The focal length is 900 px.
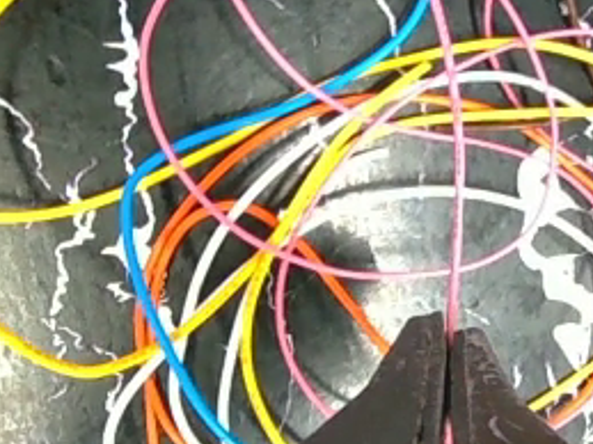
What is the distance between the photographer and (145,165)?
178mm

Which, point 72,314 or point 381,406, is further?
point 72,314

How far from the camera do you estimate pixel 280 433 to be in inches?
7.59

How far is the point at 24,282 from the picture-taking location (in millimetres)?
184

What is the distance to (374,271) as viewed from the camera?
191mm

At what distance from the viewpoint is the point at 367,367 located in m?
0.194

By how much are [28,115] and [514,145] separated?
97mm

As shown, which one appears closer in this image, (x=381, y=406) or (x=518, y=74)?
(x=381, y=406)

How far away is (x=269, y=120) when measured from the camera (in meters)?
0.179

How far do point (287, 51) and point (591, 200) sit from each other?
0.241 ft

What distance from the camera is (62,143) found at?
18.1 centimetres

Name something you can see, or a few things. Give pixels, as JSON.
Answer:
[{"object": "pink wire", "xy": [454, 204]}]

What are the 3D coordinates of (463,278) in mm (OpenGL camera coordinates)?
(37, -12, -193)

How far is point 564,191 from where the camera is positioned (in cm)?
19.4

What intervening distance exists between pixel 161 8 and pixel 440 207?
69mm

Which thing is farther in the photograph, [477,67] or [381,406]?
[477,67]

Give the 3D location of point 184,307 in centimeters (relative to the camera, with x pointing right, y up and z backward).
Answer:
(-2.2, -1.7, -18.8)

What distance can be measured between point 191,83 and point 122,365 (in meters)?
0.056
